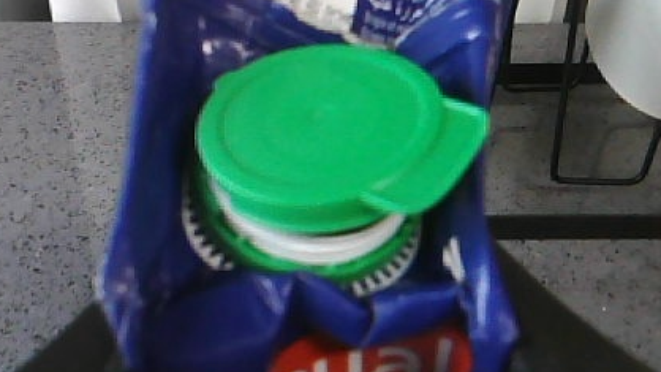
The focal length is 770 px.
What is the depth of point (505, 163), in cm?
39.0
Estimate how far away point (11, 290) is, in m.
0.318
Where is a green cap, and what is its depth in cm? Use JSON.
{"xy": [323, 138], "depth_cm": 8.7}
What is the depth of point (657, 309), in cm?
32.0
